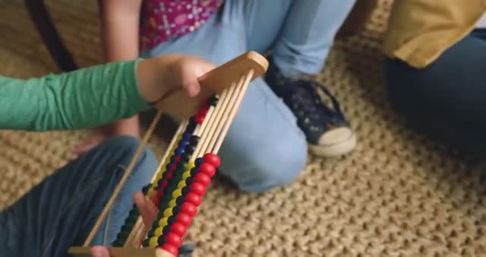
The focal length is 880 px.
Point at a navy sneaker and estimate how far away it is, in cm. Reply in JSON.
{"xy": [314, 113], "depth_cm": 140.6}
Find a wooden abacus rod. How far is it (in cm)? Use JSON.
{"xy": [122, 179], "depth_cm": 107.5}
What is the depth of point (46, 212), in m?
1.127
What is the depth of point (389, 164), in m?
1.384
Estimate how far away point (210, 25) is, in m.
1.331
